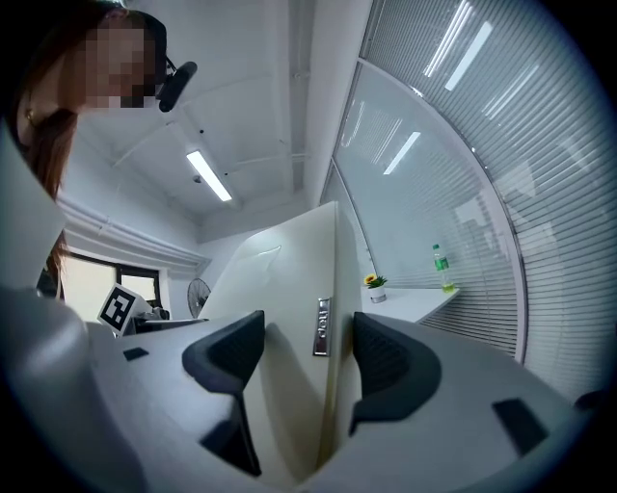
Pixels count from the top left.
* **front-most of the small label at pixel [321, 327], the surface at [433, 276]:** the small label at pixel [321, 327]
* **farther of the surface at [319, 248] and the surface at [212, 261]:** the surface at [212, 261]
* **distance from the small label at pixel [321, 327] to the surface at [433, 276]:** 91 cm
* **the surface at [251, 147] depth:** 217 cm
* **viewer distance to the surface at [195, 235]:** 298 cm
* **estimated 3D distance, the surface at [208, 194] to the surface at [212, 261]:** 150 cm
